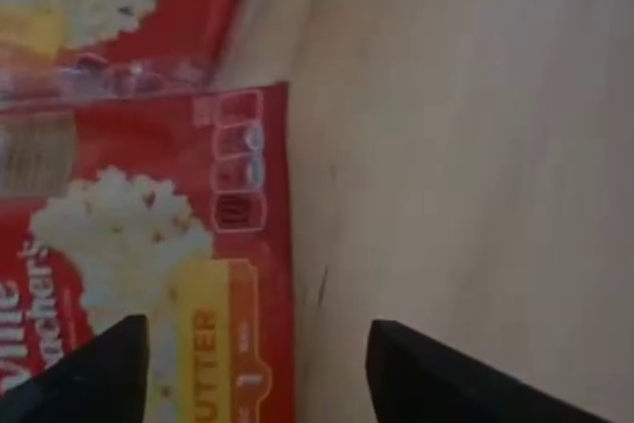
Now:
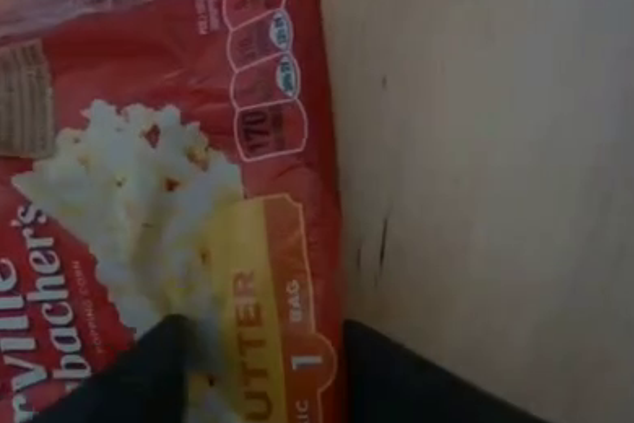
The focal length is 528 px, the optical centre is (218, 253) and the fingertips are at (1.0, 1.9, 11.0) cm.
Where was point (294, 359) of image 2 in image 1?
[239, 378]
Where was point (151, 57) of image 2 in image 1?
[157, 139]
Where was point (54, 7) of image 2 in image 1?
[87, 89]
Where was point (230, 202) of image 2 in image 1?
[201, 259]
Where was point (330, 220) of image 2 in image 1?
[285, 279]
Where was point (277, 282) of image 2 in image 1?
[232, 322]
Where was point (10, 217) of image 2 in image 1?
[18, 248]
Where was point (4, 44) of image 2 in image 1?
[38, 113]
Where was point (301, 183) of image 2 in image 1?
[258, 252]
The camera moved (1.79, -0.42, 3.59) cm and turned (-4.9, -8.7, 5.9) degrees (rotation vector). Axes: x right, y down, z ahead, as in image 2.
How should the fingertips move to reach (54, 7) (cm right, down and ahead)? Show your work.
Match in image 1: (87, 89)
Lens distortion: small
Without the rotation = (87, 89) rotated by (4.9, 8.7, -5.9) degrees = (149, 54)
Parallax in x = 149 - 54 = 95 px
Pixels from centre = 149 - 218 = -69 px
Depth = (focal length * move right - pixels from centre * move ahead) / parallax = (528 * 1.79 - (-69) * 3.59) / 95 = (945.12 - (-247.71)) / 95 = 1192.83 / 95 = 12.6 cm
Right of the camera = (x - centre x) * depth / focal length = (54 - 218) * 12.6 / 528 = -3.9 cm
Down from the camera = (y - centre y) * depth / focal length = (7 - 253) * 12.6 / 528 = -5.9 cm
From the fingertips = (right, down, depth) - fingertips = (-3.9, -5.9, 12.6) - (1.0, 1.9, 11.0) = (-4.9, -7.8, 1.6) cm
Between the fingers? no
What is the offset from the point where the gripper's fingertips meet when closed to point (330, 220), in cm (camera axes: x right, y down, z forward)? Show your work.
Match in image 1: (285, 279)
Lens distortion: small
Without the rotation = (285, 279) rotated by (4.9, 8.7, -5.9) degrees = (369, 222)
Parallax in x = 369 - 330 = 39 px
Pixels from centre = 369 - 218 = 151 px
Depth = (focal length * move right - pixels from centre * move ahead) / parallax = (528 * 1.79 - 151 * 3.59) / 39 = (945.12 - 542.09) / 39 = 403.03 / 39 = 10.3 cm
Right of the camera = (x - centre x) * depth / focal length = (330 - 218) * 10.3 / 528 = 2.2 cm
Down from the camera = (y - centre y) * depth / focal length = (220 - 253) * 10.3 / 528 = -0.6 cm
From the fingertips = (right, down, depth) - fingertips = (2.2, -0.6, 10.3) - (1.0, 1.9, 11.0) = (1.2, -2.5, -0.7) cm
Between the fingers? no
